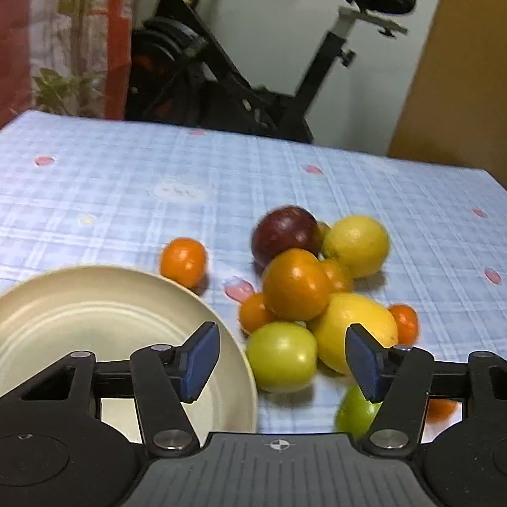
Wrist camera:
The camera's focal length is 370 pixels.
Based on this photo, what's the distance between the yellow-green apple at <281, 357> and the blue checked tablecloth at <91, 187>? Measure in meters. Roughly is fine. 0.28 m.
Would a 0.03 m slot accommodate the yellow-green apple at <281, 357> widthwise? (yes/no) No.
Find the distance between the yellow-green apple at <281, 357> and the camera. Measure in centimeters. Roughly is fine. 21 cm.
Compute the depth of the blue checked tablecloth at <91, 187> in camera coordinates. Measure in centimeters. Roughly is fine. 36 cm.
